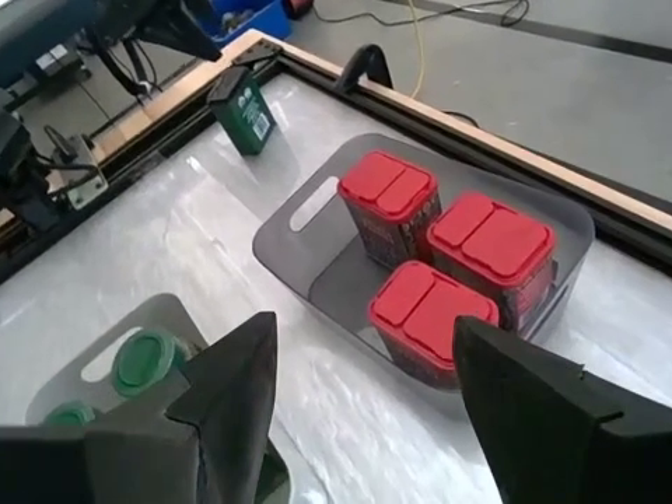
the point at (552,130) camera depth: 152.6 centimetres
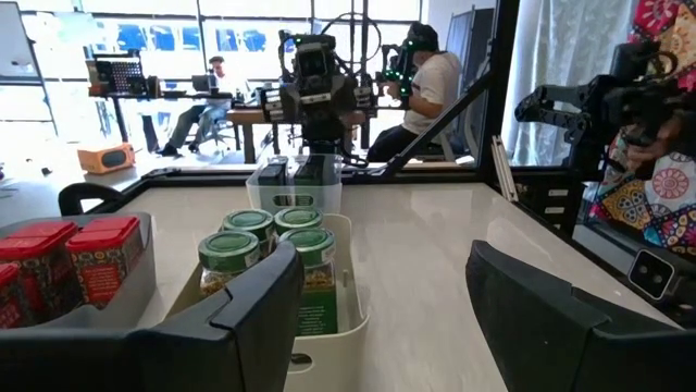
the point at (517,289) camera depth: 7.7 centimetres
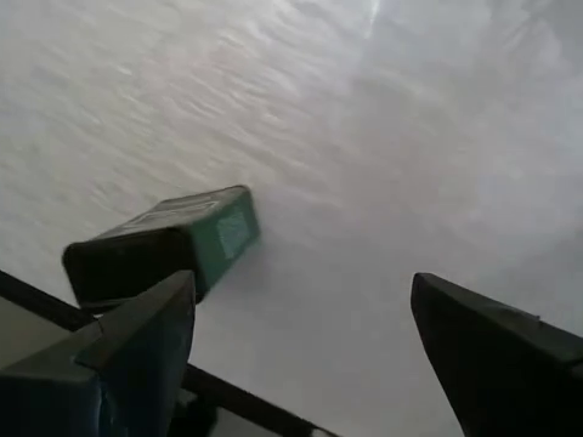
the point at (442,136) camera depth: 19.1 centimetres
